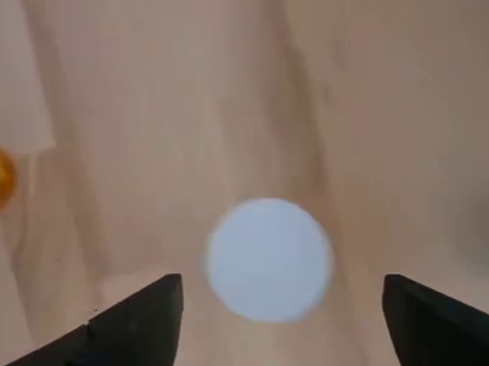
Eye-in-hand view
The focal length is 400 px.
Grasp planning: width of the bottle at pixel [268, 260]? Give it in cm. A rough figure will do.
Somewhere near 4 centimeters.
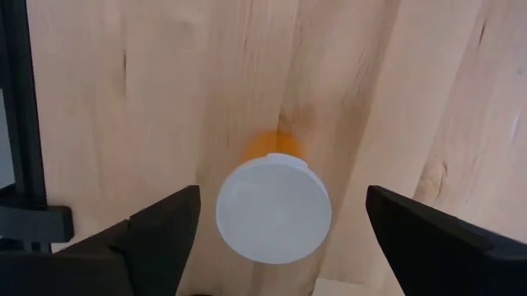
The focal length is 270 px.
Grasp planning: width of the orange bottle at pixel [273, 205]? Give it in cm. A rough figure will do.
Somewhere near 4 centimeters.
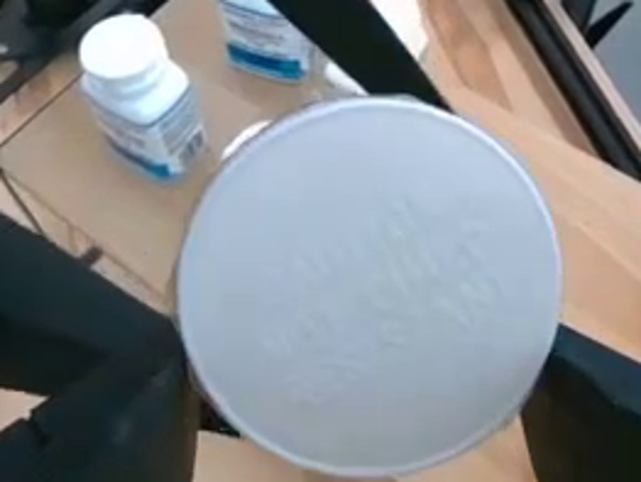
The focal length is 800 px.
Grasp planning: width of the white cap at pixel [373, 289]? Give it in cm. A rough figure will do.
Somewhere near 4 centimeters.
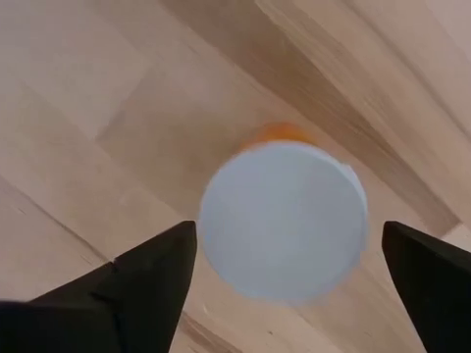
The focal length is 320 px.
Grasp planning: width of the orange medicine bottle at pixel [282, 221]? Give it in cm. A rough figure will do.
Somewhere near 4 centimeters.
